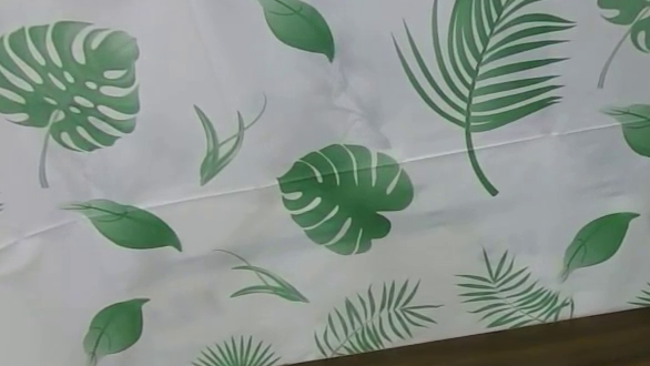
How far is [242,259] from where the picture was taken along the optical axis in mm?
639

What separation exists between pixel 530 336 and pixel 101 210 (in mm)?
531

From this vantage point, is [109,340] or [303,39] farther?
[109,340]

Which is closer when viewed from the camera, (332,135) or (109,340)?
(332,135)

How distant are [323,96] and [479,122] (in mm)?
168

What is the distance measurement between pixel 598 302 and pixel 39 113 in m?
0.676

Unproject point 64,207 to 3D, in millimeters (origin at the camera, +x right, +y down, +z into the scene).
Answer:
(-272, 31, 615)

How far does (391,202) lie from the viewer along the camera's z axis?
23.69 inches

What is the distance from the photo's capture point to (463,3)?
519 millimetres

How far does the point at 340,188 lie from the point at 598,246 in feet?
1.078

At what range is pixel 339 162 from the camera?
0.589m

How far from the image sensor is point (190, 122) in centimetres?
57.8

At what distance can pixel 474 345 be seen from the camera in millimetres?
636

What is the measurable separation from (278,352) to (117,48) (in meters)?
0.422

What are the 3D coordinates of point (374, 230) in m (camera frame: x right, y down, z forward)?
(0.058, 0.061, 0.615)

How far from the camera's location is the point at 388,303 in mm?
651

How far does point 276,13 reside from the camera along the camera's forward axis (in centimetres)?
53.4

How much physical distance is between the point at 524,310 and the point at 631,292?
14.2 centimetres

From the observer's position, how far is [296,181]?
600mm

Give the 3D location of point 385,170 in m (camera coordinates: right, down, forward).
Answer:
(0.068, -0.015, 0.588)
